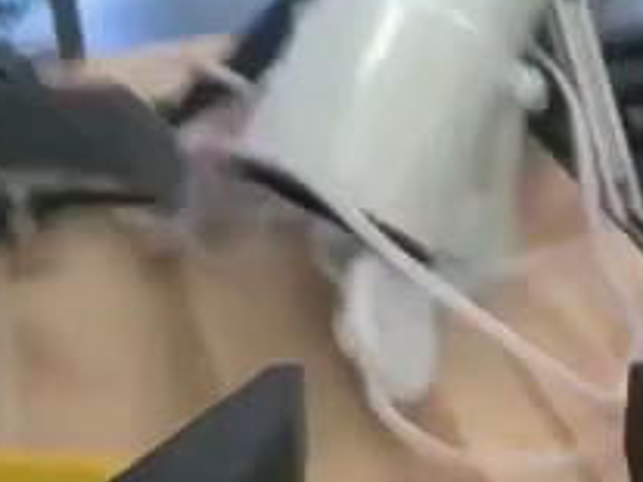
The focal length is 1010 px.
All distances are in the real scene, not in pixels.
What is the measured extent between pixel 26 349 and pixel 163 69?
0.278m

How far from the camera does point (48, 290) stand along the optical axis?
20.22 inches

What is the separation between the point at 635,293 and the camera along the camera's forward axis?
490 mm

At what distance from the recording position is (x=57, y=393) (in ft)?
1.491

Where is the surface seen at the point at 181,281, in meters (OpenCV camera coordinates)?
(-0.070, 0.020, 0.517)

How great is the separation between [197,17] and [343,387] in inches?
89.04

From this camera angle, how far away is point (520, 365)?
17.91 inches

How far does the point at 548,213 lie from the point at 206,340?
19.9 centimetres

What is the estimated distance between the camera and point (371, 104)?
0.424m

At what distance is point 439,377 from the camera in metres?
0.450

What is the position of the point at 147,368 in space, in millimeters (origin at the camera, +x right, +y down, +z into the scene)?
(-78, 58, 465)

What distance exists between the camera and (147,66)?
0.702 meters

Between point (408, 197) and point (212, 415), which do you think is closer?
point (212, 415)

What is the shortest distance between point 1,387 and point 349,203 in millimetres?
180

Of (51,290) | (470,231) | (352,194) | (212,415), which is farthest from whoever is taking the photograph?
(51,290)

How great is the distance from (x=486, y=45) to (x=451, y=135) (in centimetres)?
4.2

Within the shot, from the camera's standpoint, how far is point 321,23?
0.448 meters

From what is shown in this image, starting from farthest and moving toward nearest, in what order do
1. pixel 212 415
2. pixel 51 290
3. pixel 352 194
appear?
pixel 51 290
pixel 352 194
pixel 212 415

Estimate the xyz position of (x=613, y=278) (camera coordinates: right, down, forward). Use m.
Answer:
(0.147, 0.019, 0.497)

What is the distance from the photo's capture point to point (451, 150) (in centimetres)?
43.5

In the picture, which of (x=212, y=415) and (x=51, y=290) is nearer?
(x=212, y=415)

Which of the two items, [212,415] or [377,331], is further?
[377,331]

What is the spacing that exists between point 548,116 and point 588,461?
240 millimetres
